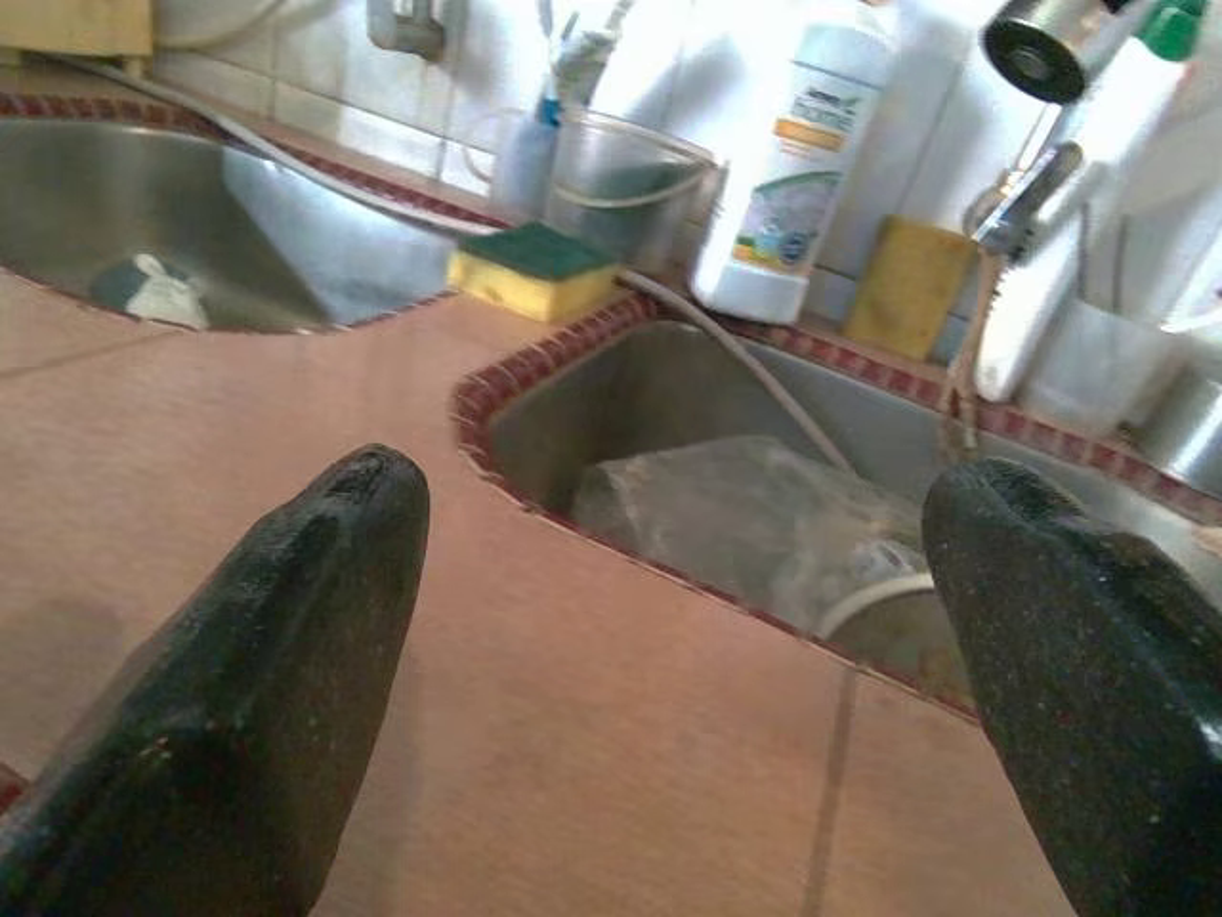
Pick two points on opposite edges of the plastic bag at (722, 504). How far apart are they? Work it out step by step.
True span ≈ 17.4 cm
Edges: (623, 458), (882, 580)
Apparent span = √((882 - 623)² + (580 - 458)²) = 286 px
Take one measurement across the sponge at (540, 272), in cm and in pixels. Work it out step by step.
True span ≈ 8.8 cm
Edges: (465, 242), (603, 298)
Apparent span = √((603 - 465)² + (298 - 242)²) = 149 px
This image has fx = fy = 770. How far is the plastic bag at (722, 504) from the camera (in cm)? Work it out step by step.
Depth = focal length × true span / apparent span = 770 × 17.4 / 286 = 46.8 cm
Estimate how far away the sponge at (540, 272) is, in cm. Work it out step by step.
Depth = focal length × true span / apparent span = 770 × 8.8 / 149 = 45.5 cm
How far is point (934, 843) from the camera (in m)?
0.177
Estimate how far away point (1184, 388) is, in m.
0.478
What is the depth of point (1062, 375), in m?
0.496
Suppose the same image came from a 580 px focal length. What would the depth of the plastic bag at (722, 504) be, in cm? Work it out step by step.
Depth = focal length × true span / apparent span = 580 × 17.4 / 286 = 35.3 cm
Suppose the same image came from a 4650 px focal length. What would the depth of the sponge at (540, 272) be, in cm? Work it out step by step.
Depth = focal length × true span / apparent span = 4650 × 8.8 / 149 = 274.6 cm
